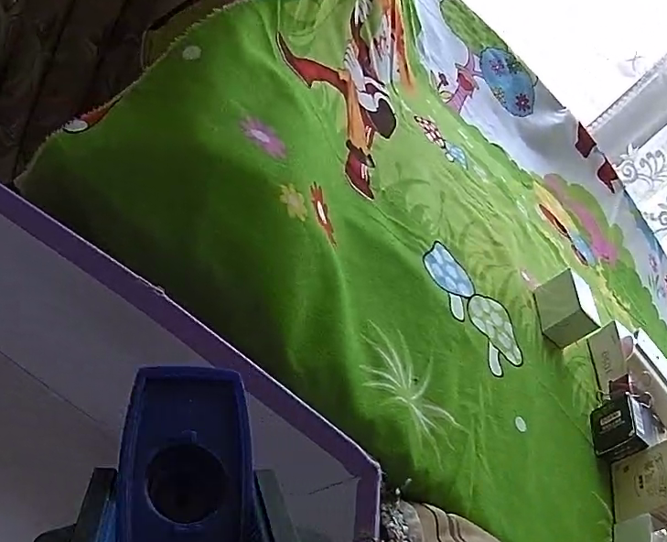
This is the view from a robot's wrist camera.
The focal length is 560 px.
How far into the scene is the spot at (x=284, y=401), counting from the camera? A rough figure will do.
22 centimetres
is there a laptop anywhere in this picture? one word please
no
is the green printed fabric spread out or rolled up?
spread out
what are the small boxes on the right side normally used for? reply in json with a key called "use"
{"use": "holding or packaging small items"}
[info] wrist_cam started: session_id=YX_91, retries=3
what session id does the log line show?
YX_91
